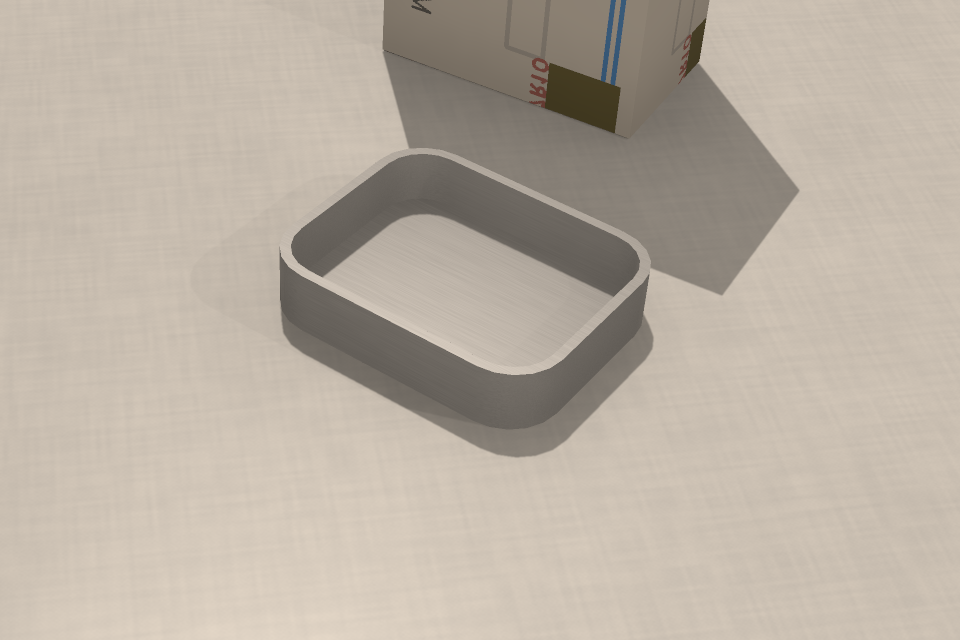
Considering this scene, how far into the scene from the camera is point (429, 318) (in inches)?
20.61

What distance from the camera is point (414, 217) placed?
0.56 meters

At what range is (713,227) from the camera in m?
0.57

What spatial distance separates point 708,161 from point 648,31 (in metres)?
0.05

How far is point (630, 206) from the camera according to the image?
0.58 meters

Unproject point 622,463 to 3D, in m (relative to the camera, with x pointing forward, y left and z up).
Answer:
(0.488, -0.038, -0.038)

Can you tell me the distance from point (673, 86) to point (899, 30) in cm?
10.1

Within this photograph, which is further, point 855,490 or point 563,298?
point 563,298

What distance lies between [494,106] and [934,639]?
0.814ft

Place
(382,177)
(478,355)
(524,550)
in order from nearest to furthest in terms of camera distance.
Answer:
(524,550)
(478,355)
(382,177)

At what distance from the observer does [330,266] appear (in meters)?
0.54

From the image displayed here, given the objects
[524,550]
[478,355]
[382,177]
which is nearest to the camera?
[524,550]

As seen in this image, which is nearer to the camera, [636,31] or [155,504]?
[155,504]

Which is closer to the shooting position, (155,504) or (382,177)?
(155,504)

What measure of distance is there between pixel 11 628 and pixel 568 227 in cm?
20.2

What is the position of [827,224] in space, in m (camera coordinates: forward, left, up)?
(0.575, -0.110, 0.030)

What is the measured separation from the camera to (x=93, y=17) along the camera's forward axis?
640mm

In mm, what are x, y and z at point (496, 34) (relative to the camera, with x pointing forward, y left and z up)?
(606, -5, 95)

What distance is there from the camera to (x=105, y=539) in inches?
17.94

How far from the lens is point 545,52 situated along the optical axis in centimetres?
60.0

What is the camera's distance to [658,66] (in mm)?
602

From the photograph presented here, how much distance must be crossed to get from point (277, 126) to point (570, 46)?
99 millimetres

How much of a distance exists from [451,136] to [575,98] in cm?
4.4
